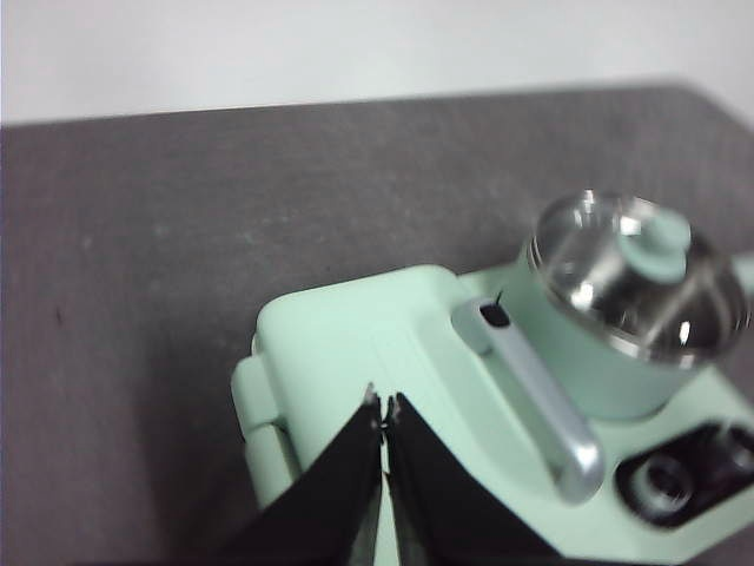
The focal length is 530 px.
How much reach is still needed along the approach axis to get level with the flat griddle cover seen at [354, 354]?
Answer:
The flat griddle cover seen at [354, 354]: 21.0 centimeters.
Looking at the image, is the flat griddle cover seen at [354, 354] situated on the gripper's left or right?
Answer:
I'm going with left.
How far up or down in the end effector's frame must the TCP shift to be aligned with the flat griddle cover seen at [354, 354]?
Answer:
You'd move 10.1 centimeters down.
